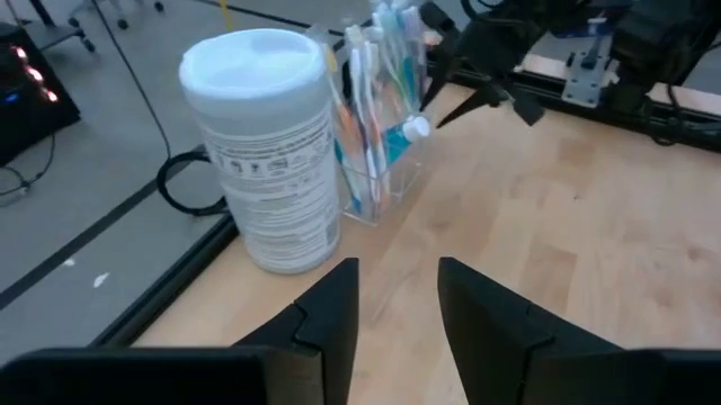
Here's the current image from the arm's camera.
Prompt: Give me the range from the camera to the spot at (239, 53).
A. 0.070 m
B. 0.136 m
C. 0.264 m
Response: C. 0.264 m

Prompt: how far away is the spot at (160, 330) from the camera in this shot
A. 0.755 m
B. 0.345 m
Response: B. 0.345 m

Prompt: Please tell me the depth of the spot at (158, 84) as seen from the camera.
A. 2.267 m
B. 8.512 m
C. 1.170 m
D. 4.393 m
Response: A. 2.267 m

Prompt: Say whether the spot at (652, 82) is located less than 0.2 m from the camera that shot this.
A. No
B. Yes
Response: A. No

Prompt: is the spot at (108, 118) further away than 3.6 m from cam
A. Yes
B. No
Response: B. No

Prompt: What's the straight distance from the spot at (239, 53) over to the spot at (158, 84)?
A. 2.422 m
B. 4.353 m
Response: A. 2.422 m

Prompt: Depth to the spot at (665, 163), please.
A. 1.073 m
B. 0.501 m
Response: B. 0.501 m

